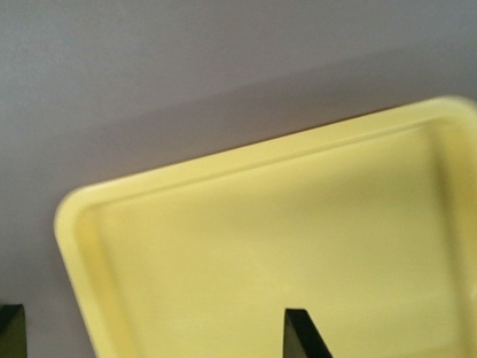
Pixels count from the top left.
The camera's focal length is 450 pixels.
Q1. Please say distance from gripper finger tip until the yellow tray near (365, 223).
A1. About 0.252 m from the yellow tray.

